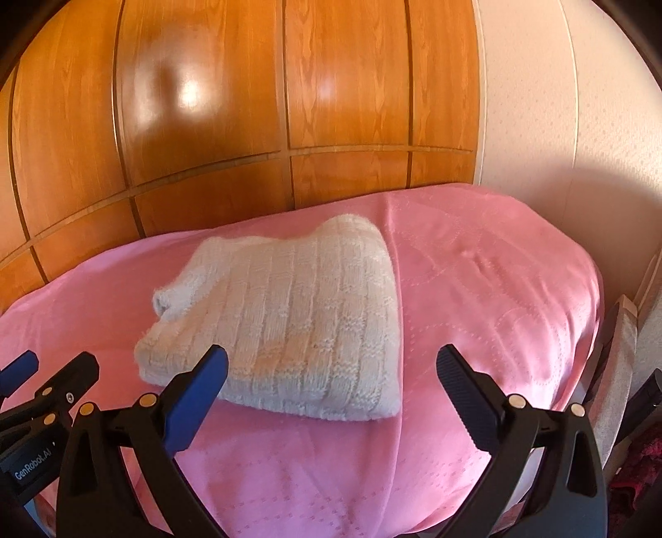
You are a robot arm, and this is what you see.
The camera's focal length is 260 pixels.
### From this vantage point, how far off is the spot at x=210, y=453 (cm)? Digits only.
16.2

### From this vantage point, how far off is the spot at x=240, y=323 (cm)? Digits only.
21.0

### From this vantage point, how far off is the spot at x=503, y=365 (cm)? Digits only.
23.1

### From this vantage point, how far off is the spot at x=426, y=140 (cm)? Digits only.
61.1

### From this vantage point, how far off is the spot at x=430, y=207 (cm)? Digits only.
54.3

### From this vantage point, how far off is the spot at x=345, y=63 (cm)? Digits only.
42.9

